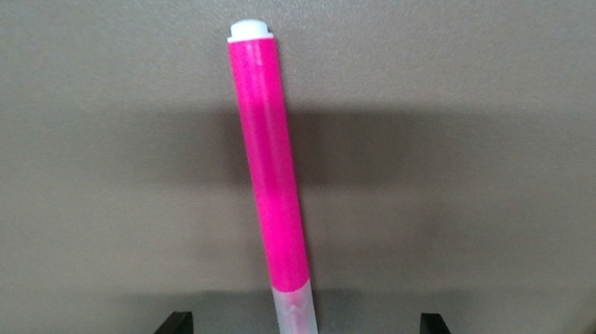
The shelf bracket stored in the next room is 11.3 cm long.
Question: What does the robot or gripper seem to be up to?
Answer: Probably reaching to pick up a marker

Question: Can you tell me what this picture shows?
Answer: A bright pink marker with a white end and a translucent whitish section lies on a plain grey-brown surface, with two dark gripper tips at the bottom edge.

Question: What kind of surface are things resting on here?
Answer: A plain, lightly textured grey-brown surface.

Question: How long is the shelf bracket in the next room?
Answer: 11.3 cm

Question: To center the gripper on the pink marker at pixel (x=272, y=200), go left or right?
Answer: left

